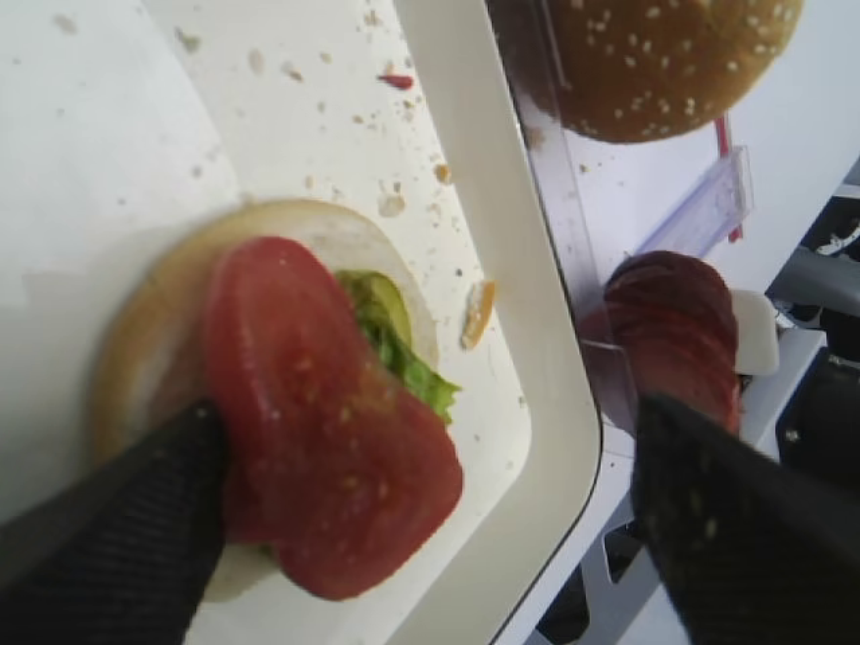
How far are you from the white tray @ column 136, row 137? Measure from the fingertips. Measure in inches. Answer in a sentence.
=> I estimate 3.4 inches.
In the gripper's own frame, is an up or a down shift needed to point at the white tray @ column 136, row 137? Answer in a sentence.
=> Move up.
